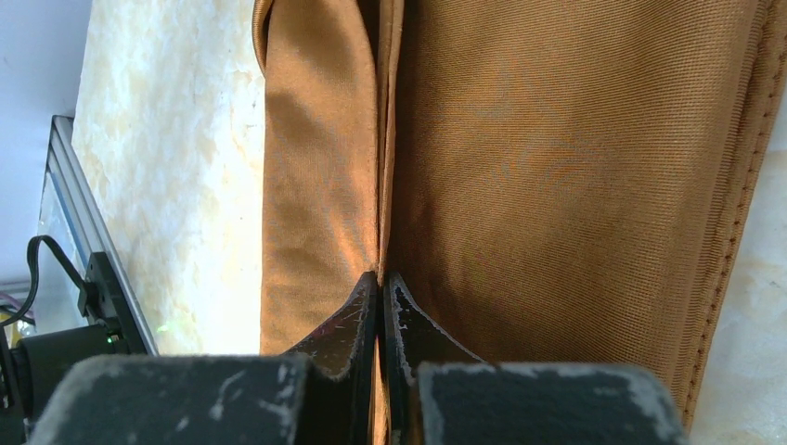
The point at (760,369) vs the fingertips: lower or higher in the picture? The point at (760,369) is lower in the picture.
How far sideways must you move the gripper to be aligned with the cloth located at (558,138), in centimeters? Estimate: 5.0cm right.
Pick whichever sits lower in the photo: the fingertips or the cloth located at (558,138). In the photo, the fingertips appear lower than the cloth located at (558,138).
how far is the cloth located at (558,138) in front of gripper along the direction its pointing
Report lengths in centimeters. 1.0cm or so.
